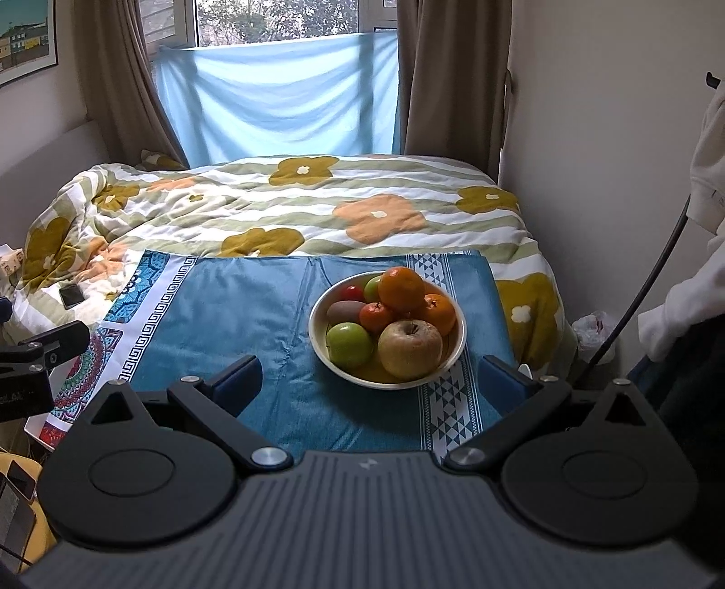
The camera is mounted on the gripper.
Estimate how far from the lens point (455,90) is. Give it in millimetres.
1346
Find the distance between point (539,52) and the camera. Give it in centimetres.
95.1
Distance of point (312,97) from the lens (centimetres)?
152.1
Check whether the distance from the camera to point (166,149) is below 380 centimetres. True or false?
true
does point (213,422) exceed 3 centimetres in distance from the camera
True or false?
true
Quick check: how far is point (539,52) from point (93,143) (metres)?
2.153
